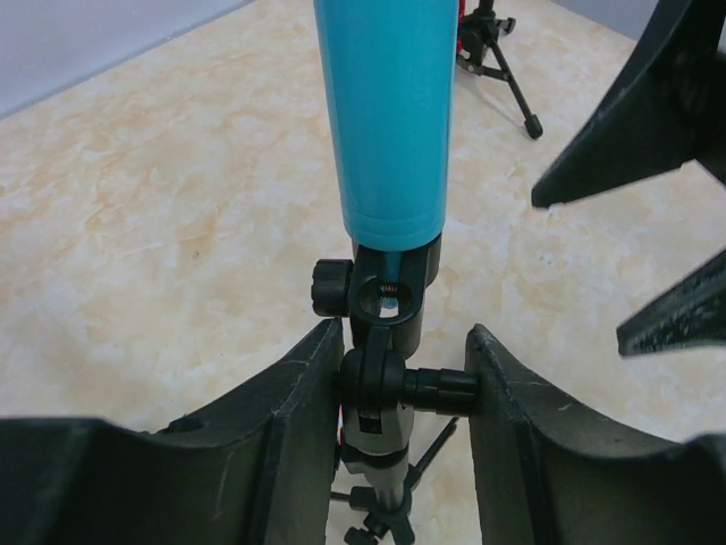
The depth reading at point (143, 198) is 0.44 meters.
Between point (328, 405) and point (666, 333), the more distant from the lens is point (666, 333).
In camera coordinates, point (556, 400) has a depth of 0.09 meters.
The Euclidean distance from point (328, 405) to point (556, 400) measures 0.05 meters.
